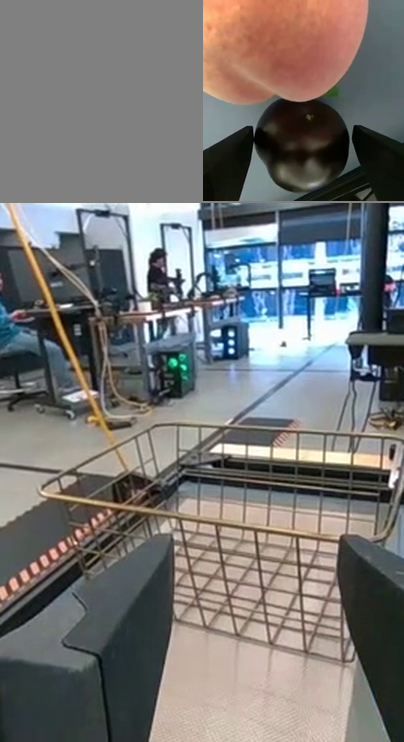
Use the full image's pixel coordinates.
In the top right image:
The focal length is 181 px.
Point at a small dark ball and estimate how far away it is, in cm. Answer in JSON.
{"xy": [301, 142], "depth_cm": 9.1}
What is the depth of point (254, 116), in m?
0.155
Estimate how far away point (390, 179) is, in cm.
7.3
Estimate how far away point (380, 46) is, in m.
0.108
